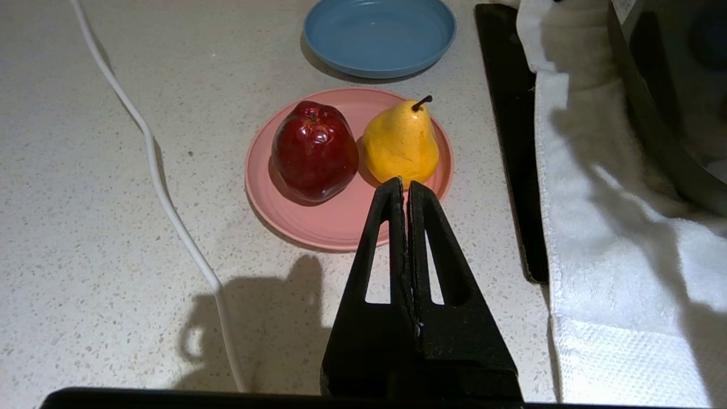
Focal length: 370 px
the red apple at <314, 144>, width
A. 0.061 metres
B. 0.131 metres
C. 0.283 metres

A. 0.061 metres

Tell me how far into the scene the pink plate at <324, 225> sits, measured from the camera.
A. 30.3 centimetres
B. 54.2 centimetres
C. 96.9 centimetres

A. 30.3 centimetres

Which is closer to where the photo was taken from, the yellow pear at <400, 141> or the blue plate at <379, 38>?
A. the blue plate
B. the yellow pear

B. the yellow pear

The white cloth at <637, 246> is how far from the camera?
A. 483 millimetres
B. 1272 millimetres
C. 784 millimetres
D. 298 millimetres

D. 298 millimetres

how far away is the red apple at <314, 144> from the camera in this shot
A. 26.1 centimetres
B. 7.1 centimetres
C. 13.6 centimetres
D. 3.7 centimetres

A. 26.1 centimetres

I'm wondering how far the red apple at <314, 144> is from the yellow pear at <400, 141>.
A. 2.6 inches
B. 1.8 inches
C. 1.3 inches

A. 2.6 inches

